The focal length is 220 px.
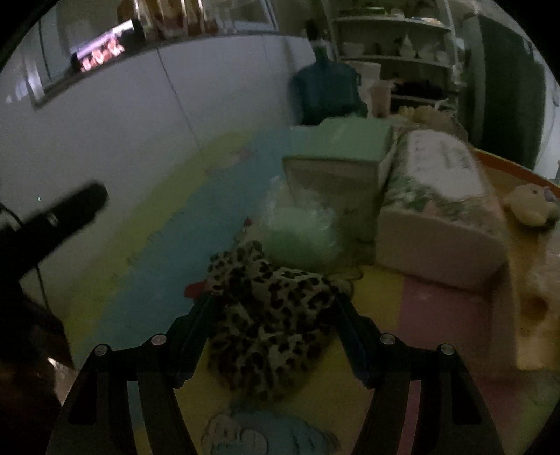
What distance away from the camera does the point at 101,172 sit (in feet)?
0.807

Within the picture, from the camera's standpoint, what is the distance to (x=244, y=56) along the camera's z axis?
458mm

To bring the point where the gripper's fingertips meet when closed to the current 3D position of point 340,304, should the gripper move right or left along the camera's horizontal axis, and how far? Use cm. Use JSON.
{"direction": "right", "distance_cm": 3.1}

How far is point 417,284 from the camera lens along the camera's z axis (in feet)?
0.384

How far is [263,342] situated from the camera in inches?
4.05

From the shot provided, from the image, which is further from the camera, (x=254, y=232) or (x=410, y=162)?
(x=254, y=232)

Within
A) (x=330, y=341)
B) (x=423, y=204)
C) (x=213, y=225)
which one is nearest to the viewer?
(x=423, y=204)

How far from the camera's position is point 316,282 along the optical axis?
0.369ft

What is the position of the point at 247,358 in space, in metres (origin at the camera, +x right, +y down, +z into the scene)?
(-0.014, 0.063, 0.100)

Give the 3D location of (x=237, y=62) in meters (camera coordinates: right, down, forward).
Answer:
(-0.105, -0.491, 0.444)

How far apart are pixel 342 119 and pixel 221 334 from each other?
19.2cm

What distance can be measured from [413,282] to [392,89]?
51.93 inches

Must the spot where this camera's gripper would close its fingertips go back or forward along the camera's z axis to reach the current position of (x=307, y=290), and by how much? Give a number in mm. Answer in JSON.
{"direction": "back", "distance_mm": 20}

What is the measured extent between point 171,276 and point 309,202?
13.8cm

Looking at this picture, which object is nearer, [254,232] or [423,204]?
[423,204]

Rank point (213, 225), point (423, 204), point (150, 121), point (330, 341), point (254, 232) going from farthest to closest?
point (150, 121), point (213, 225), point (254, 232), point (330, 341), point (423, 204)

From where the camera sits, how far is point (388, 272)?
130 mm

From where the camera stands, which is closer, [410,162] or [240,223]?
[410,162]

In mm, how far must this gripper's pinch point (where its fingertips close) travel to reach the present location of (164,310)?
99

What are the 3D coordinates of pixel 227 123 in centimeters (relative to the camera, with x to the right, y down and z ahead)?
(-12.1, -29.1, 47.7)

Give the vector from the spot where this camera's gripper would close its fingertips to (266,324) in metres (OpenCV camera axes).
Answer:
(-0.006, 0.009, -0.021)

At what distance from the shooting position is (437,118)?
0.654 metres

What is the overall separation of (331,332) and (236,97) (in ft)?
1.913

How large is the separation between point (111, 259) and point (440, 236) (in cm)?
34.1

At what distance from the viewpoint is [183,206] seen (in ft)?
0.857

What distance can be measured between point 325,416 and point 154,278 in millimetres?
183

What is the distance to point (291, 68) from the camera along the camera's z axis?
69.3 centimetres
